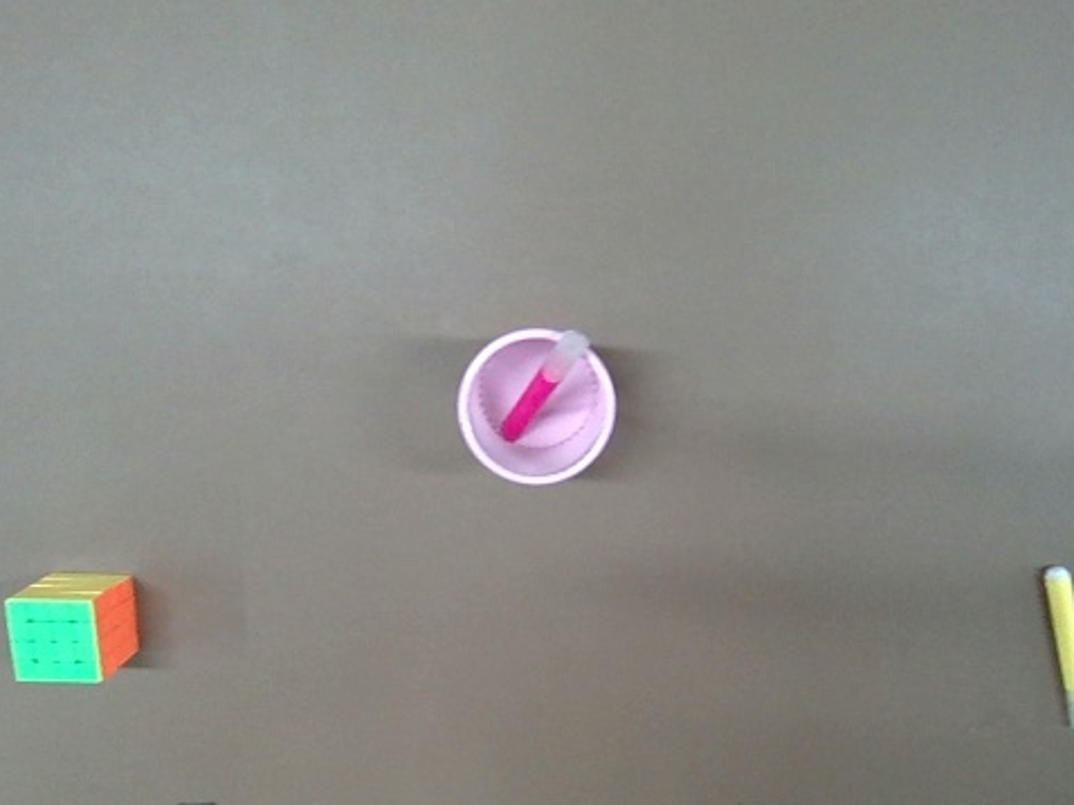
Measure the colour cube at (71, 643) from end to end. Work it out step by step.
Real size ≈ 7.7 cm
Edge pixels: (71, 574), (71, 682)
Apparent size = 682 − 574 = 108 px
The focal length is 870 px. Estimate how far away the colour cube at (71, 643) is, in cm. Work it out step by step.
Depth = focal length × real size ÷ apparent size = 870 × 7.7 ÷ 108 = 62.0 cm
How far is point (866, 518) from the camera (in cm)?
61.9
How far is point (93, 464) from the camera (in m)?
0.61
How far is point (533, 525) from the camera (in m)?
0.62
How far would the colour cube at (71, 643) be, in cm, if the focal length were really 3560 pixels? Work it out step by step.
Depth = focal length × real size ÷ apparent size = 3560 × 7.7 ÷ 108 = 253.8 cm
